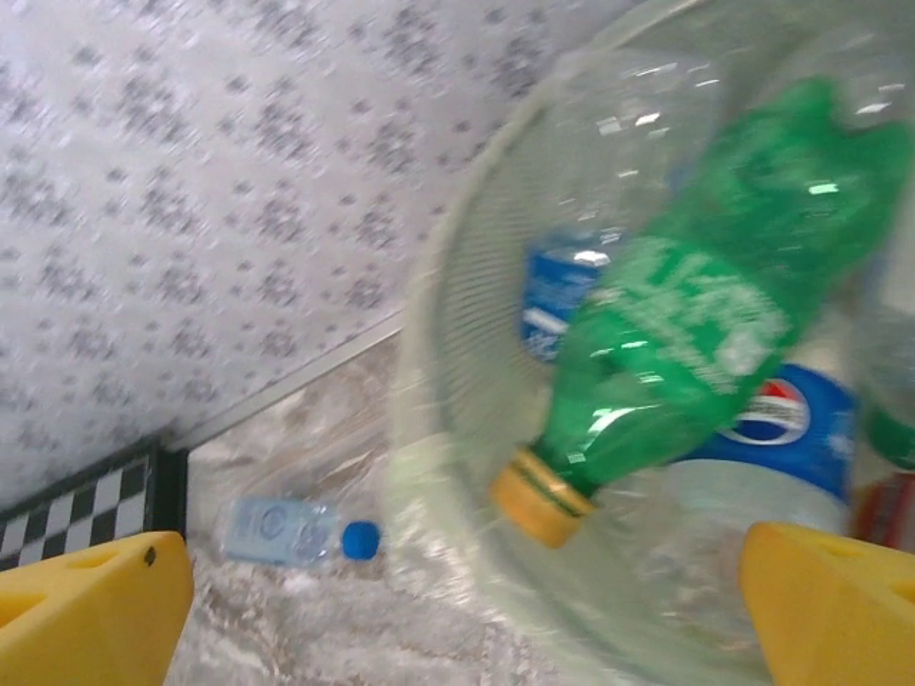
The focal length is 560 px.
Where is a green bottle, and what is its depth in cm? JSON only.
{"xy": [686, 327], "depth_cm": 15.6}
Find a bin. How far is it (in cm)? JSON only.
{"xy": [428, 372], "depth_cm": 19.7}
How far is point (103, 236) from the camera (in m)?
0.44
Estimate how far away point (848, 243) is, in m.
0.16
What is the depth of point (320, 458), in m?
0.57
